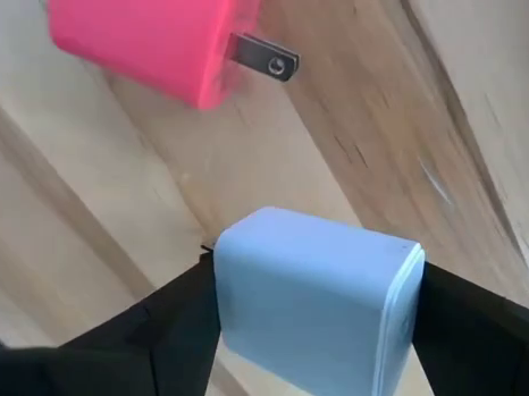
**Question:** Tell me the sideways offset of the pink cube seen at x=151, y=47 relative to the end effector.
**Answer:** 1.5in left

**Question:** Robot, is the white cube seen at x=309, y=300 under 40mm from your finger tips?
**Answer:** yes

